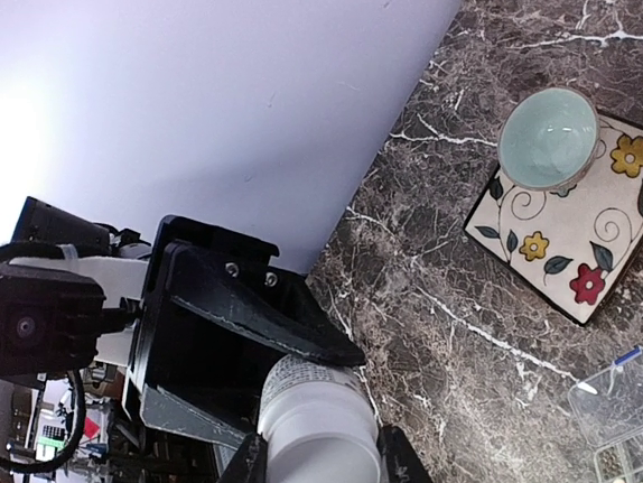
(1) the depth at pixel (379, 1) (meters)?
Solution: Maybe 0.615 m.
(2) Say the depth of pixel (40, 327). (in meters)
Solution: It's 0.102 m away.
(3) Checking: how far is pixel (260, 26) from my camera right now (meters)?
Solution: I'd say 0.577 m.
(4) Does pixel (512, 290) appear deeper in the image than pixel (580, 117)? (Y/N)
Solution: Y
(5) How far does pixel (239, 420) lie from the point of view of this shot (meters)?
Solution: 0.131 m, roughly.
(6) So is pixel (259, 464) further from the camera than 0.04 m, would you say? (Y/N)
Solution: Y
